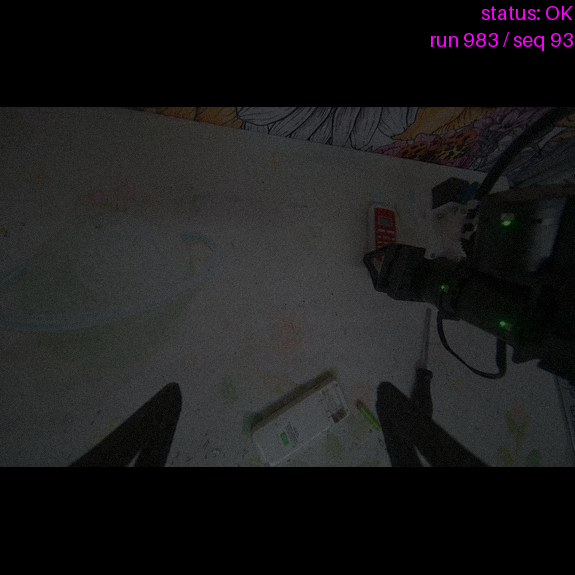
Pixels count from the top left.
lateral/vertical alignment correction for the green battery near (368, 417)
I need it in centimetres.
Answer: Right 13.6 centimeters and down 22.1 centimeters.
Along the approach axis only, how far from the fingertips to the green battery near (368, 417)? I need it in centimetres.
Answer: 12.3 centimeters.
